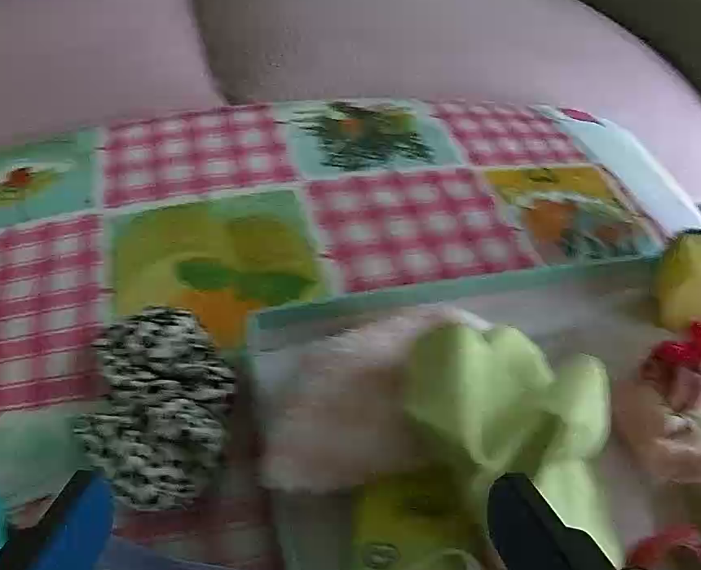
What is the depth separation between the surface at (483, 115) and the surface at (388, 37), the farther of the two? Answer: around 9.1 cm
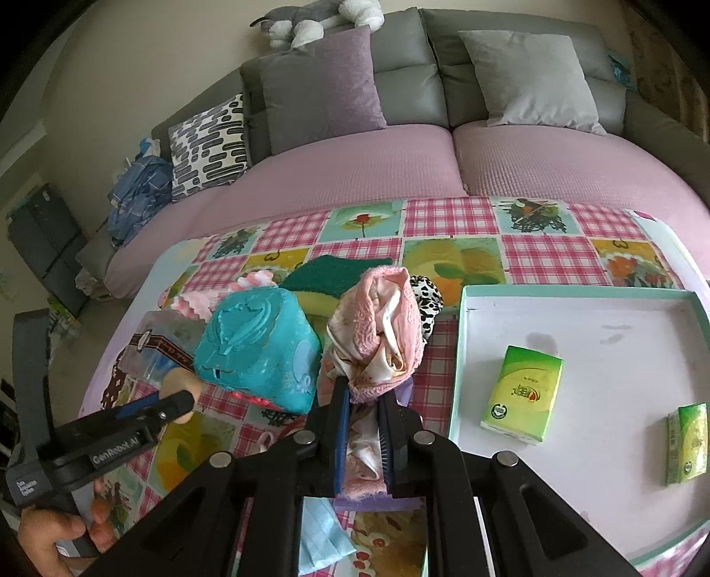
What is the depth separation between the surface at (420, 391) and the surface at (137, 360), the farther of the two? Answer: around 3.2 cm
